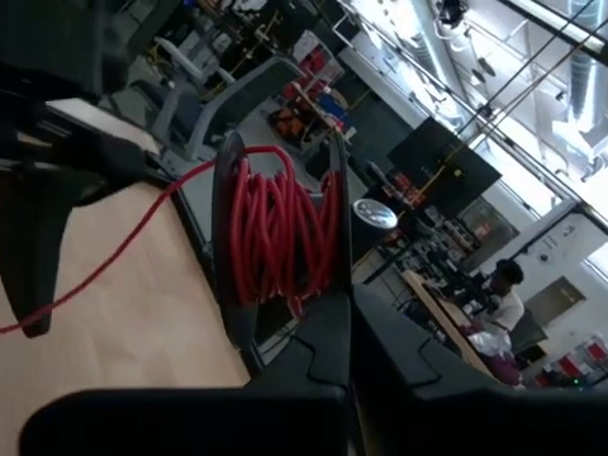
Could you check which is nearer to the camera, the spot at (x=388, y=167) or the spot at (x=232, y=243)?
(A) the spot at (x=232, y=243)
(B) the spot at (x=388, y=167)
(A)

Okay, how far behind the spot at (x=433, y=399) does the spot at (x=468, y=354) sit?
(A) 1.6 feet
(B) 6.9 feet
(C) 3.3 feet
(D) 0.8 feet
(B)

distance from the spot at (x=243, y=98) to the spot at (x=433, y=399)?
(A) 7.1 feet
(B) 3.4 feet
(A)

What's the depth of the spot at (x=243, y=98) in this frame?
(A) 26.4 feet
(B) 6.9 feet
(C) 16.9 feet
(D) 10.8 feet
(B)

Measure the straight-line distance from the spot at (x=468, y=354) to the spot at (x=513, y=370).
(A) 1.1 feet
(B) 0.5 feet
(A)

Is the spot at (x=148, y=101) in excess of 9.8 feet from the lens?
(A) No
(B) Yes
(A)

